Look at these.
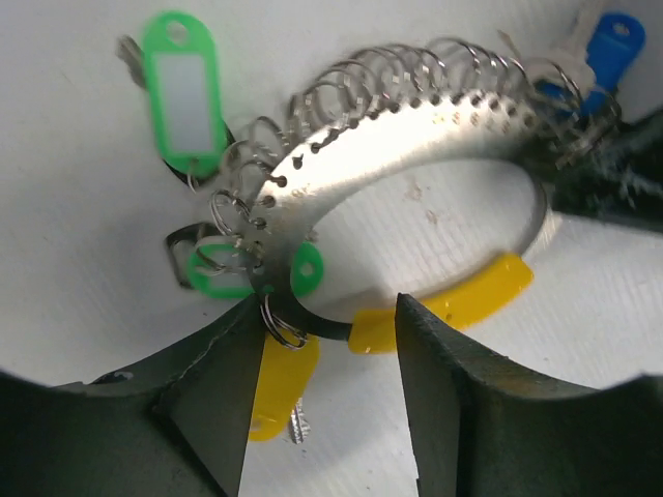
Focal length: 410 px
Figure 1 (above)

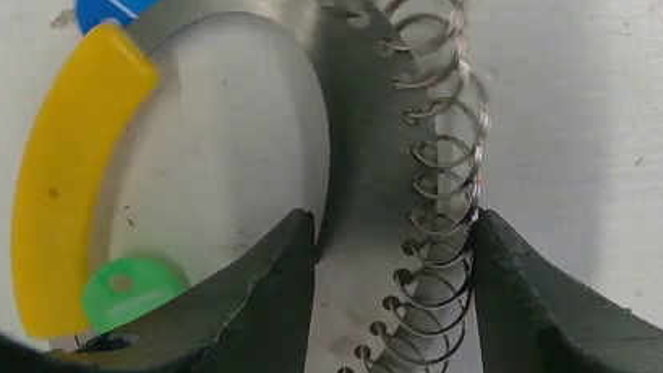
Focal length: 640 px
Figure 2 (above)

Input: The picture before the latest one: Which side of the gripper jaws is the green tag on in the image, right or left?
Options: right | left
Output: left
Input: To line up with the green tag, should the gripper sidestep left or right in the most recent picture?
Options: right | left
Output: left
